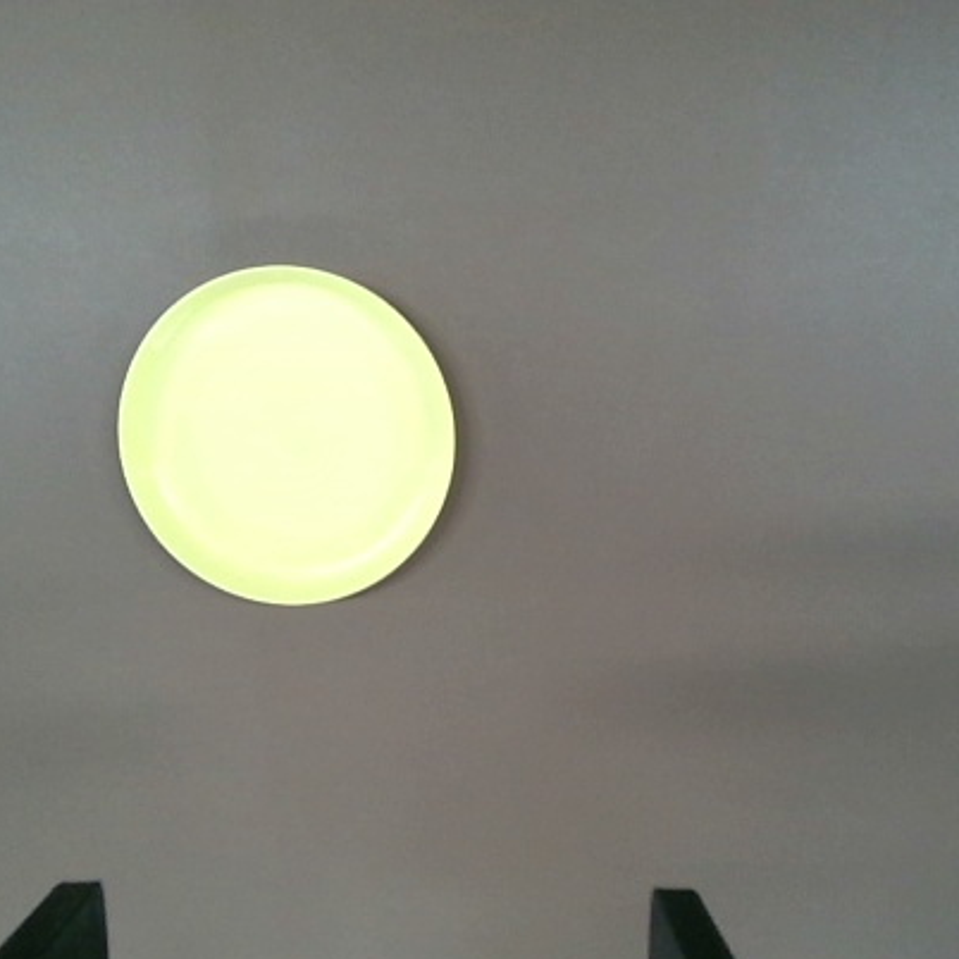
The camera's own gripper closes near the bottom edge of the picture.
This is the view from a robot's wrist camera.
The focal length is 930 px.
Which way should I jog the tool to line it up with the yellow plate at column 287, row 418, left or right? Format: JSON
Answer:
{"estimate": "left"}
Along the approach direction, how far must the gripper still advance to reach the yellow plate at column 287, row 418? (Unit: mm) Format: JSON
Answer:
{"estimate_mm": 364}
